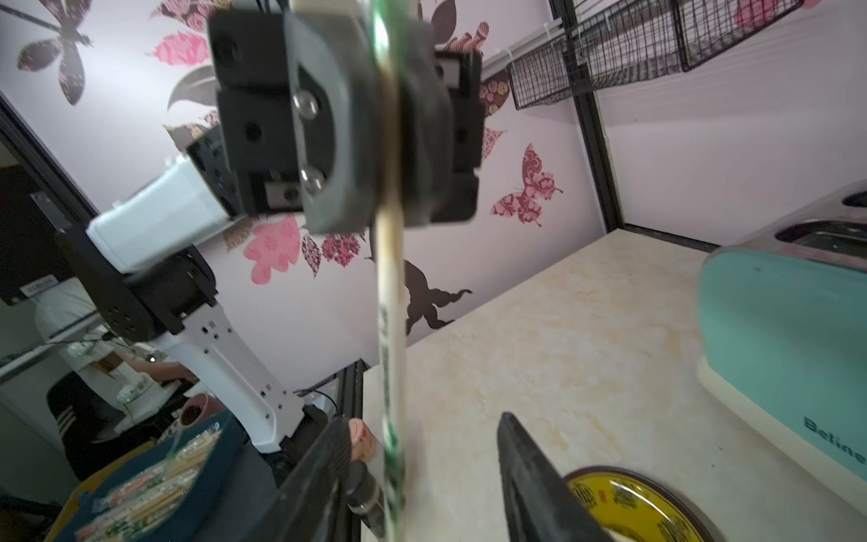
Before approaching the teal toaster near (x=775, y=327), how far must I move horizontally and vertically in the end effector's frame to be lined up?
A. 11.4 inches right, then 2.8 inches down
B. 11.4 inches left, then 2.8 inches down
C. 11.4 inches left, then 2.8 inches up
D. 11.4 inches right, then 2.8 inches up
A.
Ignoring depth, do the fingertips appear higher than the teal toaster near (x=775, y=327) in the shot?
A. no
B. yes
A.
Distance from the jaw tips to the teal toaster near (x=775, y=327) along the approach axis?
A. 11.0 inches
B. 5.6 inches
B.
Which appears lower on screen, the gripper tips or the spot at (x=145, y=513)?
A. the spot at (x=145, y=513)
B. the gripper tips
A.
